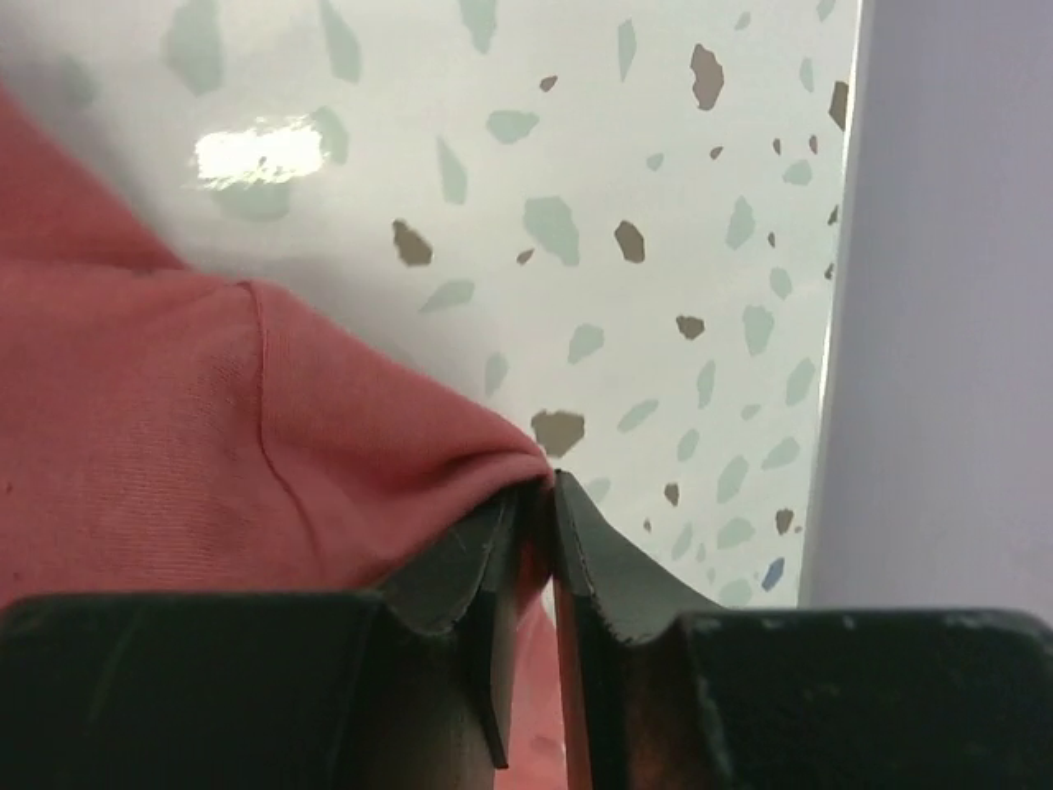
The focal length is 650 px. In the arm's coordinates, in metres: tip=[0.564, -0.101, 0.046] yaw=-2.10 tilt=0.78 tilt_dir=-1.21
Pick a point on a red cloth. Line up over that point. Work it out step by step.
Red cloth: pixel (203, 436)
Spot straight below the gripper: (533, 483)
Error right in the picture: about -0.064 m
Error up in the picture: about 0.019 m
Picture right, in the arm's axes = (cos(yaw), sin(yaw)) = (cos(-2.10), sin(-2.10)) = (-0.505, -0.863)
Picture up, in the arm's axes = (-sin(yaw), cos(yaw)) = (0.863, -0.505)
Move = error right * picture right + error up * picture up = -0.064 * (-0.505, -0.863) + 0.019 * (0.863, -0.505) = (0.049, 0.046) m
Target = tip + move = (0.564, -0.101) + (0.049, 0.046) = (0.613, -0.055) m
Distance to move = sqrt(0.049^2 + 0.046^2) = 0.067 m
Lined up before moving (within 0.02 m)? 0.067 >= 0.02, so no
